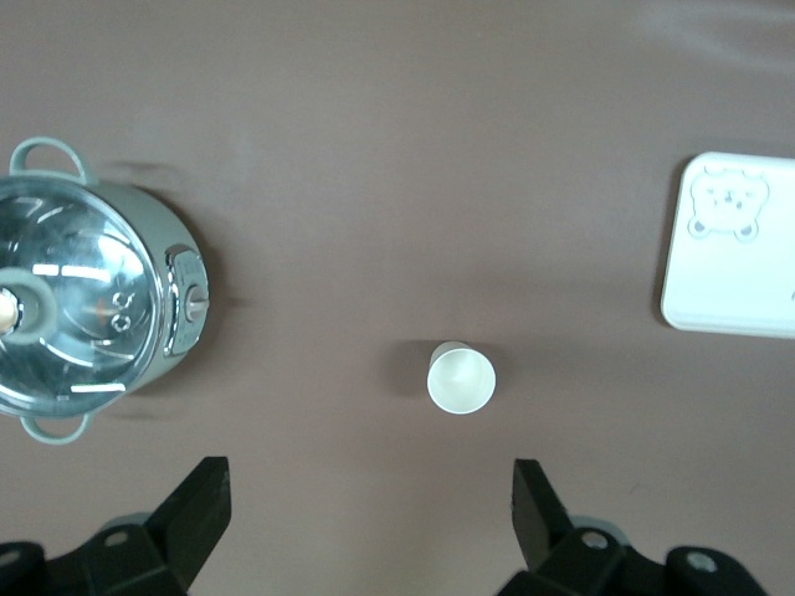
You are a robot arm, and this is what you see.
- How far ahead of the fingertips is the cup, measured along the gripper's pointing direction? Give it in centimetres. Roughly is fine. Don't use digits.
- thirty-eight centimetres
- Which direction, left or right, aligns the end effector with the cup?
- right
